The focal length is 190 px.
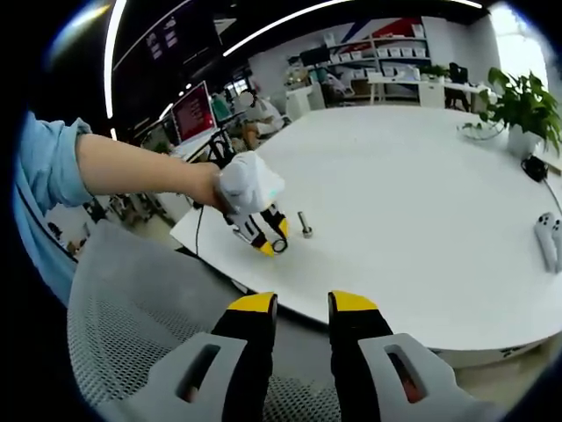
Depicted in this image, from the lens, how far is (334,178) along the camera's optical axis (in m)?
0.487

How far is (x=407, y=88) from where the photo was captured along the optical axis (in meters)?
2.973

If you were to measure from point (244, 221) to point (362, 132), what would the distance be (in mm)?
628

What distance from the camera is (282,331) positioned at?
23.7cm

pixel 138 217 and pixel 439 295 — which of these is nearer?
pixel 439 295

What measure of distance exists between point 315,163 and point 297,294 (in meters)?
0.423

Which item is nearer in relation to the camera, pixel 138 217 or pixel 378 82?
pixel 378 82

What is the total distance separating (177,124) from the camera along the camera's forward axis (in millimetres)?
803

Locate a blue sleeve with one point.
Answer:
(61, 165)

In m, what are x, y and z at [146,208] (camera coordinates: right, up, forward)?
(-3.114, 0.057, 2.998)

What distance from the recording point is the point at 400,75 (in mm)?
1998

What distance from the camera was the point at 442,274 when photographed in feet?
0.685

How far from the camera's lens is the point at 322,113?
1085 millimetres

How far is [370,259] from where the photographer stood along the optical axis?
0.281 meters

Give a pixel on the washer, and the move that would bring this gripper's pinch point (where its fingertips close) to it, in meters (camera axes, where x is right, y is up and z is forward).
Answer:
[279,245], offset (-0.041, -0.013, 0.241)

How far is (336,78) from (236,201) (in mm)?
4436

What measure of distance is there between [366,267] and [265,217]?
0.198m

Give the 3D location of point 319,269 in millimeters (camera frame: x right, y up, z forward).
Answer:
(42, -97, 301)

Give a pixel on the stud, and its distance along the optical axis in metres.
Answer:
(304, 224), 0.354 metres

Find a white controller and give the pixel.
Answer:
[549, 237]

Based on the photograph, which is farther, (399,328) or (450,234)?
(450,234)

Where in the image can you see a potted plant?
(522,105)
